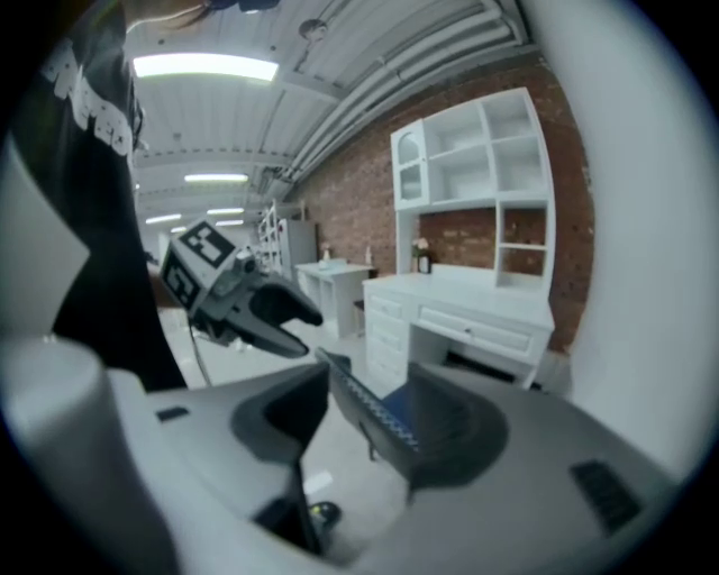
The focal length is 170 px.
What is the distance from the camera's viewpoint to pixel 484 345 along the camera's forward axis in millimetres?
583

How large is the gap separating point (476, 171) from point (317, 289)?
2.232 m

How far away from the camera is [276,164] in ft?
8.825

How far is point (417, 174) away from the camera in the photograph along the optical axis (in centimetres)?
105.4

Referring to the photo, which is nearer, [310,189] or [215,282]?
[215,282]

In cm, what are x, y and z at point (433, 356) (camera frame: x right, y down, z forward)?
(51.3, 56.8, 116.1)

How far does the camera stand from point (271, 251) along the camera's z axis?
11.814 feet

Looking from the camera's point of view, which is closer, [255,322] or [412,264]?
[255,322]

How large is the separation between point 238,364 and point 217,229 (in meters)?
1.732

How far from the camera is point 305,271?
6.981ft

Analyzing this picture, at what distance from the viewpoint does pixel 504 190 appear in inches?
31.72

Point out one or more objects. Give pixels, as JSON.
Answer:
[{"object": "chair", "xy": [371, 416]}]

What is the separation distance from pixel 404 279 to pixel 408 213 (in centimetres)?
57.7

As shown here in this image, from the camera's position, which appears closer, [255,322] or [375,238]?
[255,322]

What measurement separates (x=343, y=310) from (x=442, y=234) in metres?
1.229

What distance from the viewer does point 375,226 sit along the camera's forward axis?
1.903m

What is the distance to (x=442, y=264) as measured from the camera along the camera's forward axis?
1339 mm

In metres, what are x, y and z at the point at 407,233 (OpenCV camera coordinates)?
(0.353, -0.412, 1.362)
